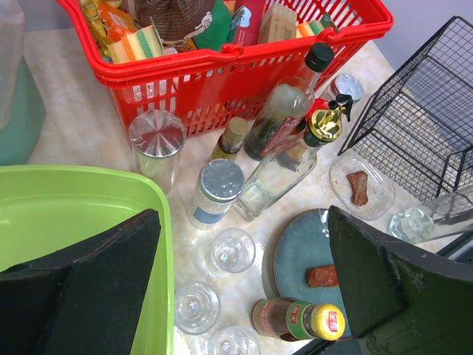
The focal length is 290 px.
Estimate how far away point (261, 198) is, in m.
0.41
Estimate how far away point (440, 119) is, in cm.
77.7
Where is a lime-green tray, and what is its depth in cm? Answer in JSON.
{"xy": [55, 206], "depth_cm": 42.6}
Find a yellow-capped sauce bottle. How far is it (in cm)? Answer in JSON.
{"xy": [290, 319], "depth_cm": 33.0}
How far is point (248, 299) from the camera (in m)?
0.45
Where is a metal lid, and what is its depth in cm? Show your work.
Location: (157, 132)
Endpoints: (128, 133), (186, 133)
Size in pixels = 186 - 128 = 58 px
Actual size ≈ 6.9 cm
Distance from the camera = focal length × actual size / size in pixels = 290 × 6.9 / 58 = 34.5 cm
